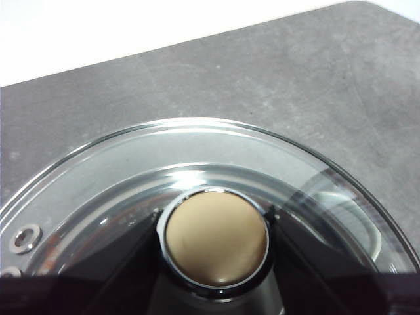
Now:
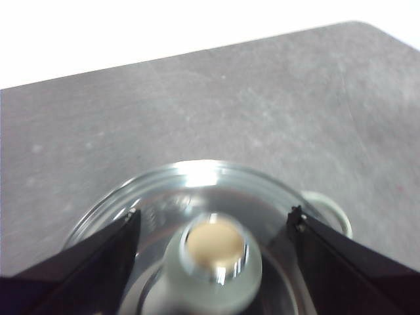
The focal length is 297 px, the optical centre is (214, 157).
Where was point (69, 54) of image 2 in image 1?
[48, 50]
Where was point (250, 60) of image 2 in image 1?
[246, 47]
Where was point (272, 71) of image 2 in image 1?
[270, 58]
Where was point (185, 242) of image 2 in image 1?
moved
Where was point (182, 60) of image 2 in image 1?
[172, 51]
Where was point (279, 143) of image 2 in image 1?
[283, 135]
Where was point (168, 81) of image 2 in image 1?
[158, 74]
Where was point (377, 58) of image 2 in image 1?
[382, 37]
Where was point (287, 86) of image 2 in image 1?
[287, 73]
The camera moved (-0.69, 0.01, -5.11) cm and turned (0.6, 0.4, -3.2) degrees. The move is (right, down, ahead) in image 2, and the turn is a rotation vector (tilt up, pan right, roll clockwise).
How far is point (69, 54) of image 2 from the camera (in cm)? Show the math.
Same point in image 1: (48, 50)
Lens distortion: small
With the camera's turn undone = (48, 50) rotated by (-0.6, -0.4, 3.2) degrees = (52, 44)
Shift in x = 52 - 69 = -17 px
Pixels from centre = 52 - 214 = -162 px
Depth = (focal length · move right - pixels from centre · move ahead) / shift = (297 · (-0.69) - (-162) · (-5.11)) / (-17) = (-204.93 - 827.82) / (-17) = -1032.75 / (-17) = 60.8 cm
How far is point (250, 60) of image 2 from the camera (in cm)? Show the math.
Same point in image 1: (246, 47)
Lens distortion: small
With the camera's turn undone = (246, 47) rotated by (-0.6, -0.4, 3.2) degrees = (250, 52)
Shift in y = 52 - 60 = -8 px, too small to triangulate
Depth by eye ≈ 71.3 cm
